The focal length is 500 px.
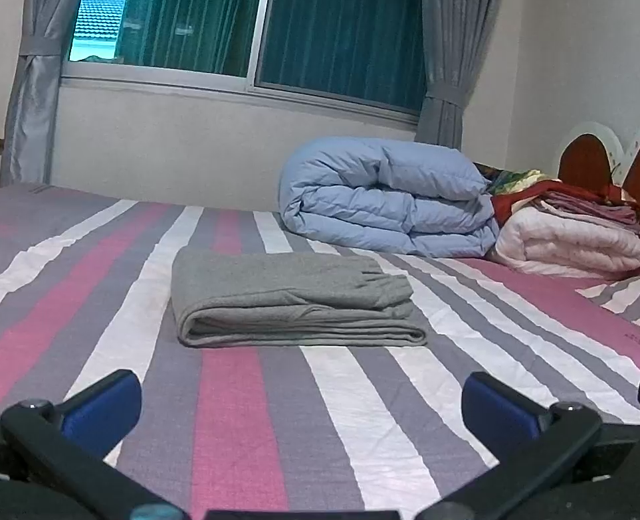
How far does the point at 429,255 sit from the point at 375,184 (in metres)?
0.218

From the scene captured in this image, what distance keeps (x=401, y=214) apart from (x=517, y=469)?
113.3 cm

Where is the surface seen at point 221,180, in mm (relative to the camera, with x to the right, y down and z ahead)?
(-390, -317, 1923)

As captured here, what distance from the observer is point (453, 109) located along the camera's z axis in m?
2.025

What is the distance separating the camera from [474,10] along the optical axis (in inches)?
76.20

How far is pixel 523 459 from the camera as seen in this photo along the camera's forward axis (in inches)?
2.85

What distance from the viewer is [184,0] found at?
178.9 centimetres

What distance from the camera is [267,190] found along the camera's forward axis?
1.979 m

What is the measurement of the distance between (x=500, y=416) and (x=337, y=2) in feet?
7.147

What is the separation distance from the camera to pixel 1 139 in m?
1.590

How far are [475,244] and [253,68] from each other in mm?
1212

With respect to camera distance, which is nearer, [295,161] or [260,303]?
[260,303]

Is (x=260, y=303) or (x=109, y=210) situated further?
(x=109, y=210)

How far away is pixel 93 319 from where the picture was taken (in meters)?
0.487

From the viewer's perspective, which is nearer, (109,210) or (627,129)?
(109,210)

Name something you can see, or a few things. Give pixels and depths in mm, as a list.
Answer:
- folded blue duvet [383, 196]: 1174 mm

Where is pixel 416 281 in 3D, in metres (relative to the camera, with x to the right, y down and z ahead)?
(0.169, 0.037, 0.860)

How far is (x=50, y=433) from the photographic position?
76 millimetres
